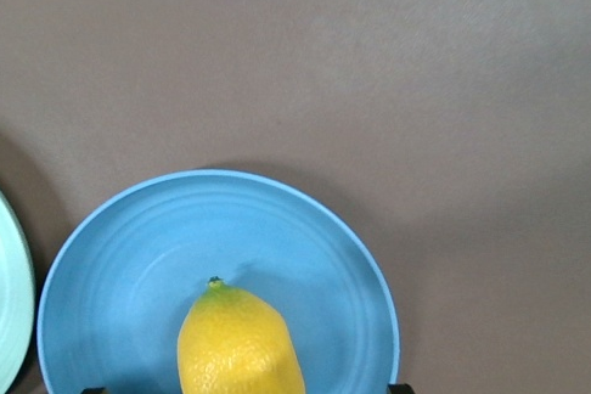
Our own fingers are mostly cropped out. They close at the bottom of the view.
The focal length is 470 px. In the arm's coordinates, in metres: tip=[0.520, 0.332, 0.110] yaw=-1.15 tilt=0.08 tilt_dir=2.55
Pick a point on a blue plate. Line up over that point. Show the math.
Blue plate: at (120, 293)
Going straight down, the gripper lands at: (266, 318)
Offset right in the image ≈ -0.087 m
Offset up in the image ≈ 0.002 m
Image right, in the arm's axes = (cos(yaw), sin(yaw)) = (cos(-1.15), sin(-1.15)) = (0.408, -0.913)
Image up, in the arm's axes = (-sin(yaw), cos(yaw)) = (0.913, 0.408)
Move = offset right × image right + offset up × image up = -0.087 × (0.408, -0.913) + 0.002 × (0.913, 0.408) = (-0.034, 0.080) m
New position = tip + move = (0.520, 0.332) + (-0.034, 0.080) = (0.486, 0.412) m
Distance to move = √((-0.034)² + 0.080²) = 0.087 m
Lined up before moving (within 0.02 m)? 0.087 ≥ 0.02, so no
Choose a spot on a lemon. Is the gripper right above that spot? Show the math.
Lemon: at (242, 369)
Going straight down, the gripper lands at: (266, 318)
Offset right in the image ≈ -0.010 m
Offset up in the image ≈ -0.018 m
Image right, in the arm's axes = (cos(yaw), sin(yaw)) = (cos(-1.15), sin(-1.15)) = (0.408, -0.913)
Image up, in the arm's axes = (-sin(yaw), cos(yaw)) = (0.913, 0.408)
Move = offset right × image right + offset up × image up = -0.010 × (0.408, -0.913) + (-0.018) × (0.913, 0.408) = (-0.021, 0.002) m
New position = tip + move = (0.520, 0.332) + (-0.021, 0.002) = (0.499, 0.334) m
Distance to move = √((-0.021)² + 0.002²) = 0.021 m
Lined up (within 0.02 m)? 0.021 ≥ 0.02, so no
